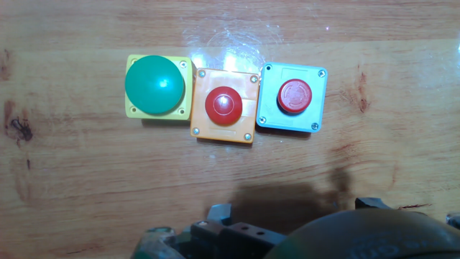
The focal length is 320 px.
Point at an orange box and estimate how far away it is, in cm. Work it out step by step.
Position in the image: (226, 93)
Opposite edges: (220, 139), (228, 71)
Apparent span = √((228 - 220)² + (139 - 71)²) = 68 px
Physical span ≈ 7.7 cm
Distance = focal length × physical span / apparent span = 320 × 7.7 / 68 = 36.2 cm
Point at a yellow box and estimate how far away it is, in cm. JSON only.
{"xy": [180, 114], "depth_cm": 36.3}
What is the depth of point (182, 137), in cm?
43.0
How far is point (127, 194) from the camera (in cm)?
43.2
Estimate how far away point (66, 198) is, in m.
0.432
